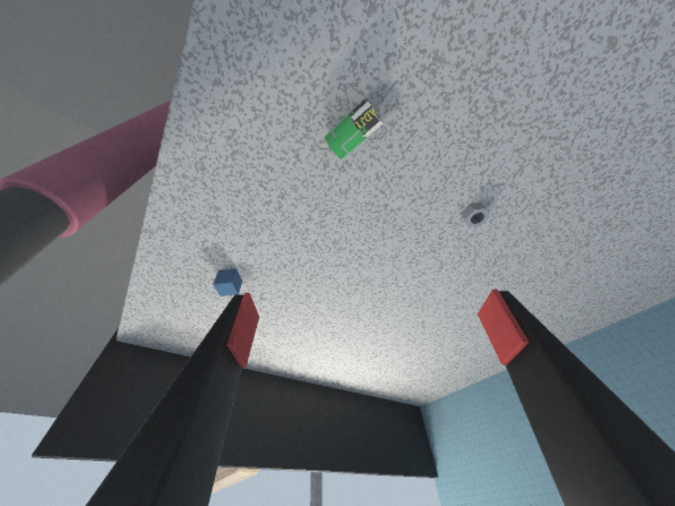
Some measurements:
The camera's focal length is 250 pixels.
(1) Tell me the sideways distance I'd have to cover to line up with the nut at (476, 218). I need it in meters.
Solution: right by 0.205
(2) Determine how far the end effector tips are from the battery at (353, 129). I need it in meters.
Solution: 0.230
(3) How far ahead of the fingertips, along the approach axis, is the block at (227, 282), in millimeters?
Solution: 217
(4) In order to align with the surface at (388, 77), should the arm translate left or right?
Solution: right
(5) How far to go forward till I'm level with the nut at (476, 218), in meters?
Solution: 0.266
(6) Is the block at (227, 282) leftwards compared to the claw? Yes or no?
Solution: Yes
